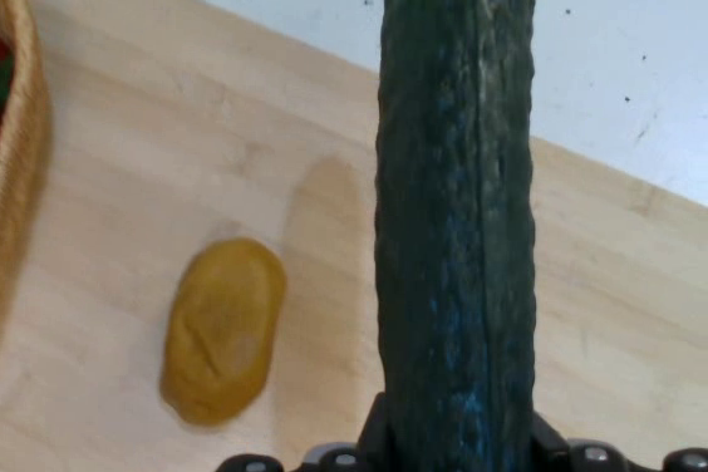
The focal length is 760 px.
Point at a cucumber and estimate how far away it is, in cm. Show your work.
Location: (455, 226)
Endpoints: (377, 275), (534, 274)
Span in the image = √((534 − 377)² + (275 − 274)²) = 157 px
Real span ≈ 3.1 cm
Depth = focal length × real span ÷ span in the image = 760 × 3.1 ÷ 157 = 15.0 cm
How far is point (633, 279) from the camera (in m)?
0.385
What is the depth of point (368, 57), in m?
0.445
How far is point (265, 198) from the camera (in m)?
0.412
